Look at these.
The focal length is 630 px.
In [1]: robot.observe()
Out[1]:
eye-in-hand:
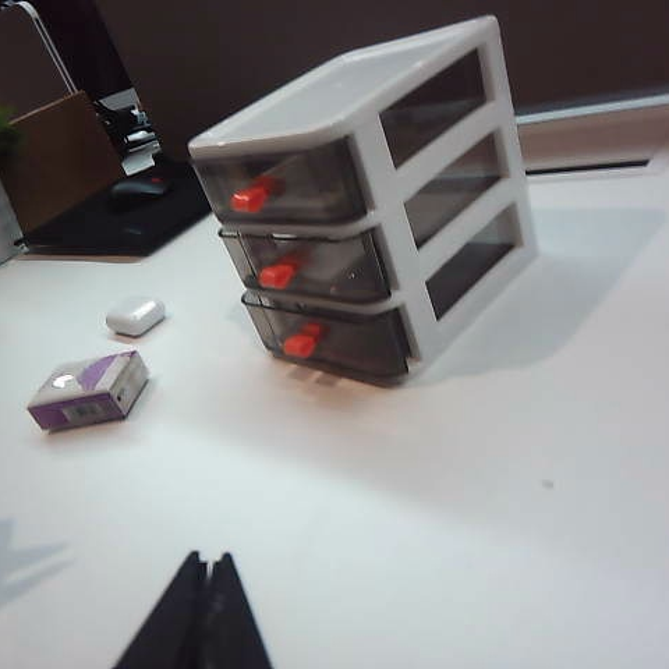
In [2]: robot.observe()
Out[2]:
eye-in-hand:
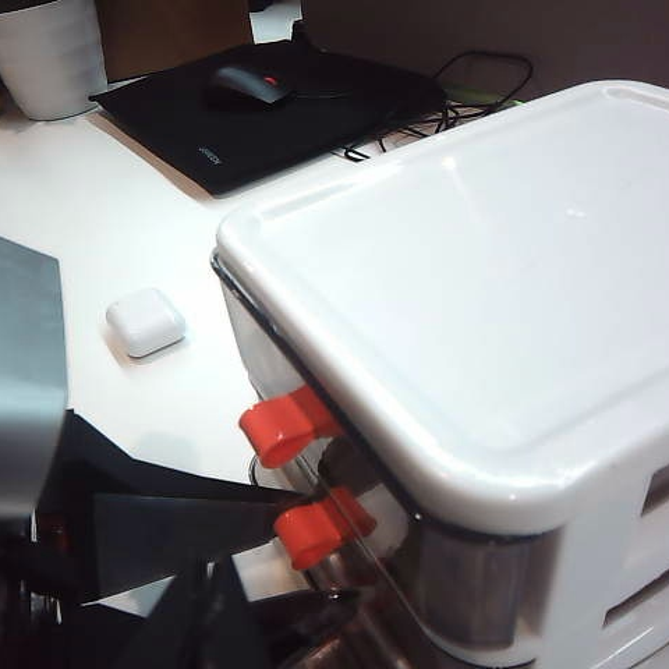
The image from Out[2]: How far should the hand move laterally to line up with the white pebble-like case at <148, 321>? Left: 7.7 centimetres
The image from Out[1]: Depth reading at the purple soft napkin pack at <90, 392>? 45.9 centimetres
